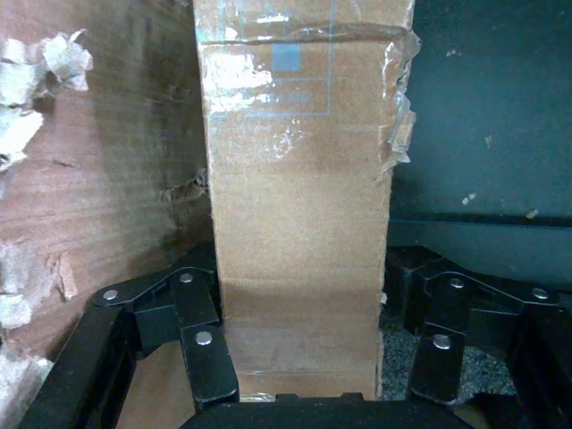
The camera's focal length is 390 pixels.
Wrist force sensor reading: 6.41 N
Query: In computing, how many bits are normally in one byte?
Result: One byte normally has eight bits.
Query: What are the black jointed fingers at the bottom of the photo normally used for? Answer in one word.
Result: Gripping
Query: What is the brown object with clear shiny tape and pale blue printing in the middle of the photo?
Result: It is a cardboard box.
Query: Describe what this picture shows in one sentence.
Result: A brown cardboard box with shiny tape stands between two black gripper fingers, with a torn brown surface on the left and a dark surface on the right.
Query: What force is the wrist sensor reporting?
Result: The wrist sensor is reporting a force of 6.41 N.
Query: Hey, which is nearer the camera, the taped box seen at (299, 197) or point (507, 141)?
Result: the taped box seen at (299, 197)
